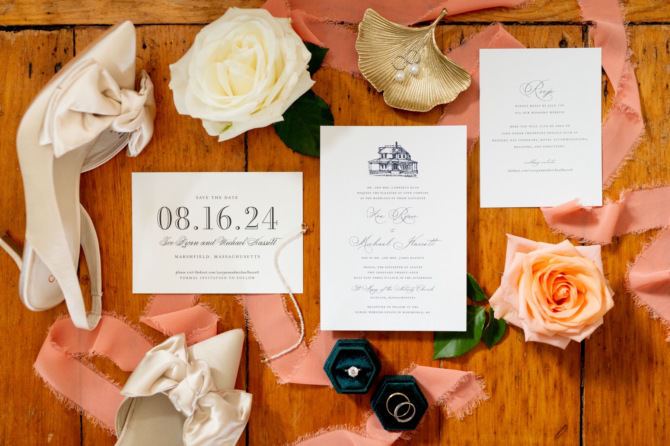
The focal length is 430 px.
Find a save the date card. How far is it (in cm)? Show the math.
Position in the image: (216, 232)
Edges: (133, 235), (299, 228)
Size in the image = sqrt((299 - 133)**2 + (235 - 228)**2) = 166 px
Physical size ~ 14.9 cm
Distance from the camera = focal length * physical size / size in the image = 430 * 14.9 / 166 = 38.6 cm
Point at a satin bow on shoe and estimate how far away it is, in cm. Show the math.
Position in the image: (97, 109)
Edges: (45, 115), (155, 104)
Size in the image = sqrt((155 - 45)**2 + (115 - 104)**2) = 111 px
Physical size ~ 8.6 cm
Distance from the camera = focal length * physical size / size in the image = 430 * 8.6 / 111 = 33.3 cm
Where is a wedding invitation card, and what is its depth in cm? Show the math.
Position in the image: (395, 228)
Edges: (395, 128), (395, 328)
Size in the image = 328 - 128 = 200 px
Physical size ~ 17.9 cm
Distance from the camera = focal length * physical size / size in the image = 430 * 17.9 / 200 = 38.5 cm
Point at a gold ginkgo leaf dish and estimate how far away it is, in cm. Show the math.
Position in the image: (409, 60)
Edges: (358, 29), (455, 97)
Size in the image = sqrt((455 - 358)**2 + (97 - 29)**2) = 118 px
Physical size ~ 10.3 cm
Distance from the camera = focal length * physical size / size in the image = 430 * 10.3 / 118 = 37.5 cm
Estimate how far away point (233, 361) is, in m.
0.377
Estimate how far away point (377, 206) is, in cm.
38.4
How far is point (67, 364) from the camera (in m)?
0.387
